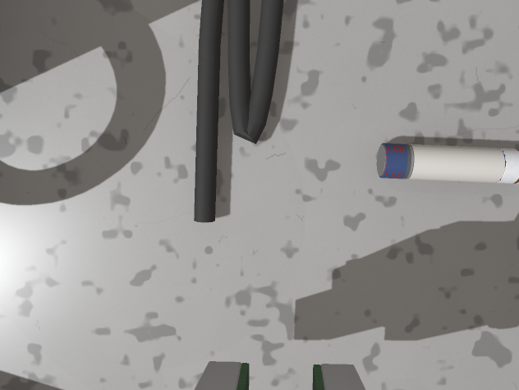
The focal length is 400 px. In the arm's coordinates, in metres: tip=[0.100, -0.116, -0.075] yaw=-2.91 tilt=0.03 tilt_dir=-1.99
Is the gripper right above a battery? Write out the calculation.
Battery: pixel (456, 163)
Where the gripper would land: (280, 341)
Error right in the image ≈ 0.050 m
Error up in the image ≈ 0.058 m
Image right, in the arm's axes = (cos(yaw), sin(yaw)) = (cos(-2.91), sin(-2.91)) = (-0.973, -0.230)
Image up, in the arm's axes = (-sin(yaw), cos(yaw)) = (0.230, -0.973)
Move = error right × image right + error up × image up = 0.050 × (-0.973, -0.230) + 0.058 × (0.230, -0.973) = (-0.035, -0.068) m
Goal = tip + move = (0.100, -0.116) + (-0.035, -0.068) = (0.065, -0.184) m
Length of the move = √((-0.035)² + (-0.068)²) = 0.076 m
Lined up (within 0.02 m)? 0.076 ≥ 0.02, so no
